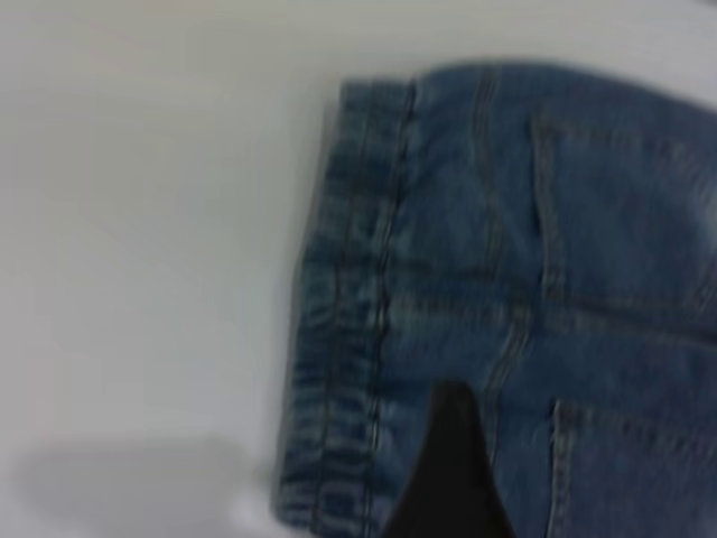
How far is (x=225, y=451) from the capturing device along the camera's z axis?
325 mm

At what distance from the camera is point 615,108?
0.44m

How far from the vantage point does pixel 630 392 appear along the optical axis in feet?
1.21

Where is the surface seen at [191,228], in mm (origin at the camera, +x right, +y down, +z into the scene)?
(-90, -25, 353)

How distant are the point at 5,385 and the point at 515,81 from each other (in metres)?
0.32

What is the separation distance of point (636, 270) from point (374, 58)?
0.666 feet

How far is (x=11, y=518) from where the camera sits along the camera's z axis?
0.29 m

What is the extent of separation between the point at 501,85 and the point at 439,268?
0.13 m

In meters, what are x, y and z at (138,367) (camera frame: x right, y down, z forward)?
(-0.107, 0.043, 0.324)

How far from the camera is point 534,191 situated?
405 mm

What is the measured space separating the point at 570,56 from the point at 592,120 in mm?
63

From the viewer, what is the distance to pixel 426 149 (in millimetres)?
383

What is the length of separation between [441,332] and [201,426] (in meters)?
0.12

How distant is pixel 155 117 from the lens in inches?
14.45

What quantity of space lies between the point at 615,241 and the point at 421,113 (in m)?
0.14

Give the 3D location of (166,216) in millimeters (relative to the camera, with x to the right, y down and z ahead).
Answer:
(-102, -30, 351)

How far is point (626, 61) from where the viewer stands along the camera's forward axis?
48.4cm

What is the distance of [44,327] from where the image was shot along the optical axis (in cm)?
31.8
